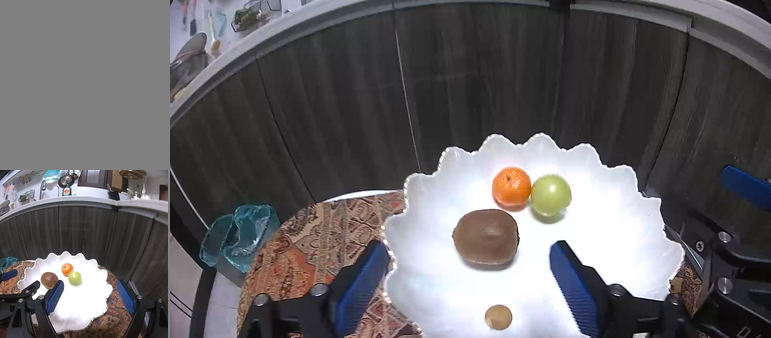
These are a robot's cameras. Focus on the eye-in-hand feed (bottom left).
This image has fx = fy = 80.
1. When you look at this photo, can you tell me which of the two, the white scalloped plate at (89, 299) or the orange mandarin at (67, 269), is positioned farther away from the camera that took it?
the orange mandarin
2. When you look at this photo, can you tell me which of the two, pixel (105, 308) or the green fruit at (75, 278), is positioned farther away from the camera that took it?
the green fruit at (75, 278)
3. When you look at this photo, can you tell me which of the two, the brown kiwi at (49, 278) or pixel (72, 224), is positioned farther away from the camera that took it?
pixel (72, 224)
4. When you look at this photo, can you tell me which of the two, pixel (49, 215) or pixel (66, 291), is positioned farther away from the camera that took it?
pixel (49, 215)
